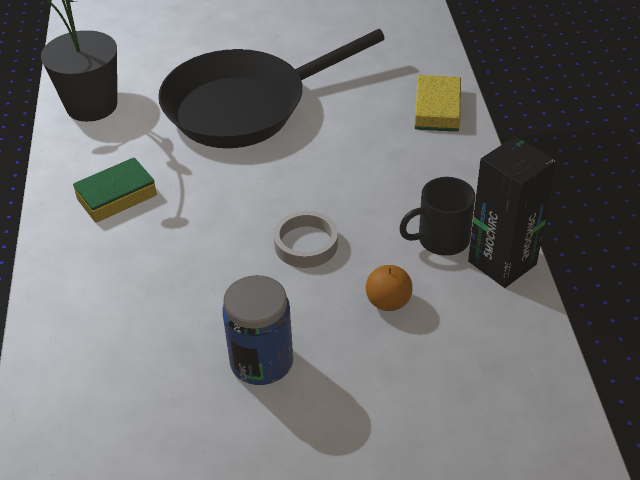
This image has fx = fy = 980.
Q1. What's farther from the viewpoint: the pan @ [242, 93] or the box @ [510, 210]?
A1. the pan

Q2. Camera-to-surface at [160, 303] range? Round it.
A2. 4 feet

Q3. What depth does the camera see the jar @ [258, 329] at? Round it.
A3. 4 feet

Q4. What is the distance between the camera and the surface at [257, 362]? Round it.
A4. 4 feet

Q5. does the surface at [383, 350] sit further than 10 feet away from the lens
Answer yes or no.
A5. no

Q6. Give the depth of the surface at [202, 130] relative to the camera. Round it.
A6. 5 feet

